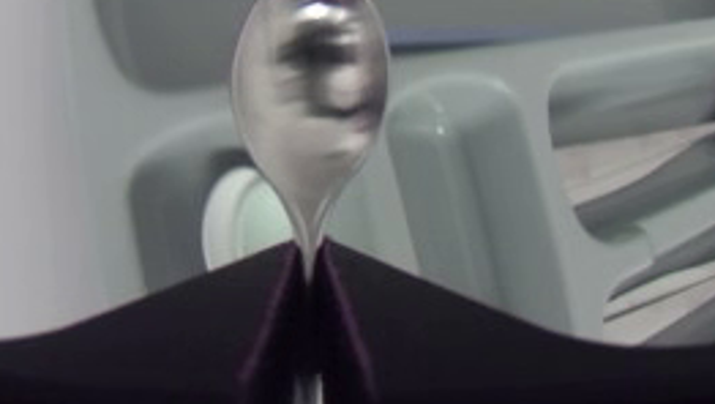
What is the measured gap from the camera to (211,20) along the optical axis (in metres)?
0.187

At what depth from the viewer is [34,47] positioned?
0.166 metres

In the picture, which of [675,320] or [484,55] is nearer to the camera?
[484,55]

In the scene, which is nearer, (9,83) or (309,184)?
(309,184)

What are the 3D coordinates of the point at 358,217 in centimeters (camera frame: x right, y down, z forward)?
(0.0, 0.4, 15.4)

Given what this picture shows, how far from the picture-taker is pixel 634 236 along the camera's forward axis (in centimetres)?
17.8

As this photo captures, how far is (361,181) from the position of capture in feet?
0.502

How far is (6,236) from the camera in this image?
157 millimetres

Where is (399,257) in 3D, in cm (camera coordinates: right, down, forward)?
(1.0, 1.4, 15.2)

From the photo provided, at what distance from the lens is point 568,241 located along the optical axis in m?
0.168

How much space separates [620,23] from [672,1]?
0.051 m

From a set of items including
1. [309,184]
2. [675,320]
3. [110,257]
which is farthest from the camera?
[675,320]

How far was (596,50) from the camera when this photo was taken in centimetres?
18.2

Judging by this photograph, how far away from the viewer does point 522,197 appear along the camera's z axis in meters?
0.174

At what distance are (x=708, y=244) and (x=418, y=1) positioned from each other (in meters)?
0.170

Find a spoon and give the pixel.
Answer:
[309, 83]

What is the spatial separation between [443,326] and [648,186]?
0.674 feet

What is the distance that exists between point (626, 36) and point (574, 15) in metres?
0.067
